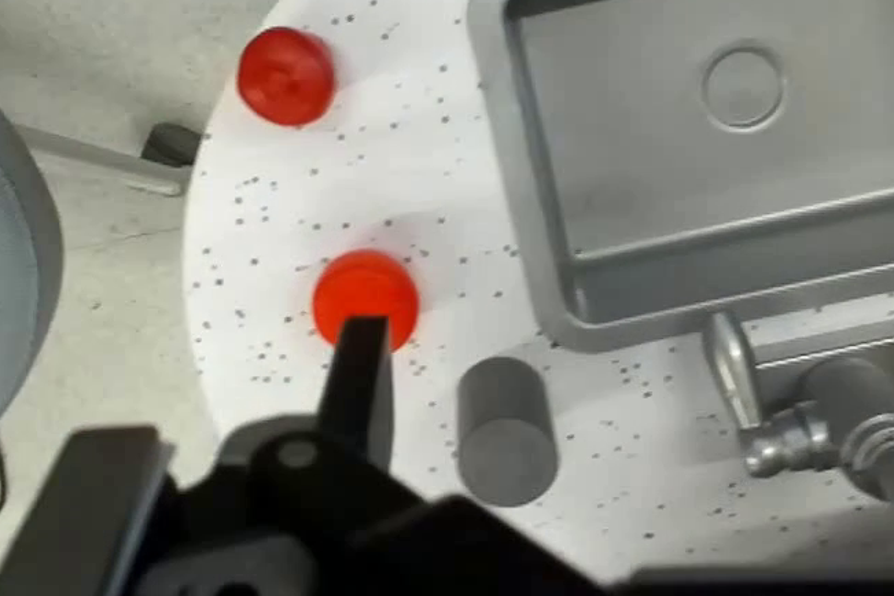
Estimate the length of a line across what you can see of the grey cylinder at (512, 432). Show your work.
True size ≈ 4.0 cm
Edge pixels: (457, 432), (554, 432)
Size in pixels = 554 − 457 = 97 px
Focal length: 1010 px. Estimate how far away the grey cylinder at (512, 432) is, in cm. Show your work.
Distance = focal length × true size / size in pixels = 1010 × 4.0 / 97 = 41.6 cm
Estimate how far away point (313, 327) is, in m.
0.47
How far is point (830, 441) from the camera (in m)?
0.42
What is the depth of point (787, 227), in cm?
51.0
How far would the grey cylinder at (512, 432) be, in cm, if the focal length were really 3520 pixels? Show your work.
Distance = focal length × true size / size in pixels = 3520 × 4.0 / 97 = 145.2 cm
